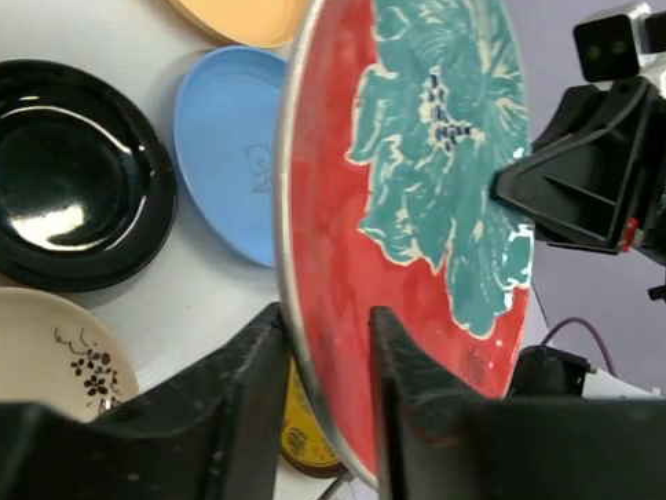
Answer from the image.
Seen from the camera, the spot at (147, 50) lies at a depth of 42.9 centimetres.
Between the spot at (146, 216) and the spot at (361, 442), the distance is 27.9 centimetres.
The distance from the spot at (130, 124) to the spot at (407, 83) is 25.2 centimetres.
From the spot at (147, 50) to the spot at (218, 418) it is 41.8 centimetres.
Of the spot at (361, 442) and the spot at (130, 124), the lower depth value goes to the spot at (361, 442).
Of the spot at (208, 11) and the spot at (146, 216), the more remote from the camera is the spot at (208, 11).
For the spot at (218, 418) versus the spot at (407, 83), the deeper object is the spot at (407, 83).
